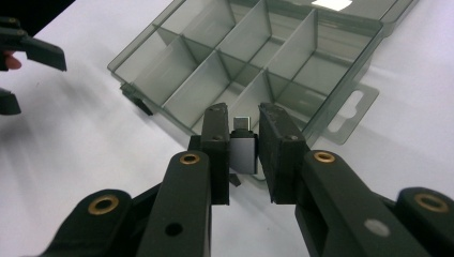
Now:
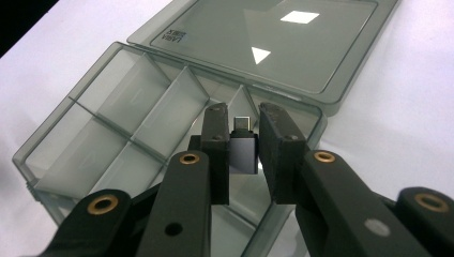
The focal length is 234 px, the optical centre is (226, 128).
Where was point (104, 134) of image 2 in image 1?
[182, 54]
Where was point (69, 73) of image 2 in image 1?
[135, 18]
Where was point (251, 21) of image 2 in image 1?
out of view
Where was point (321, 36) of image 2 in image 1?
out of view
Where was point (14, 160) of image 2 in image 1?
[109, 68]
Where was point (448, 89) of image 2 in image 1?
out of view
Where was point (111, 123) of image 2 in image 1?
[190, 45]
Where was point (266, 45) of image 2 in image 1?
out of view
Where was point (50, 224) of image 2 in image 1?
[128, 127]
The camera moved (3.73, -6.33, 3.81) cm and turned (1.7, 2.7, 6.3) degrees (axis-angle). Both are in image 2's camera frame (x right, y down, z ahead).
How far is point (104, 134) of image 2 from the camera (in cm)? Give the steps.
In image 1: (182, 54)
Lens distortion: small
Corrected for the turn = (182, 54) rotated by (-1.7, -2.7, -6.3) degrees = (163, 67)
Disparity in y = 67 - 134 = -67 px
Pixels from centre = 67 - 128 = -61 px
Depth = (focal length × move down - pixels from centre × move ahead) / disparity = (234 × (-6.33) - (-61) × 3.81) / (-67) = (-1481.22 - (-232.41)) / (-67) = -1248.81 / (-67) = 18.6 cm
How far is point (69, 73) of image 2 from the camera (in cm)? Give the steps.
In image 1: (135, 18)
Lens distortion: small
Corrected for the turn = (135, 18) rotated by (-1.7, -2.7, -6.3) degrees = (112, 35)
Disparity in x = 112 - 69 = 43 px
Pixels from centre = 112 - 226 = -114 px
Depth = (focal length × move right - pixels from centre × move ahead) / disparity = (234 × 3.73 - (-114) × 3.81) / 43 = (872.82 - (-434.34)) / 43 = 1307.16 / 43 = 30.4 cm
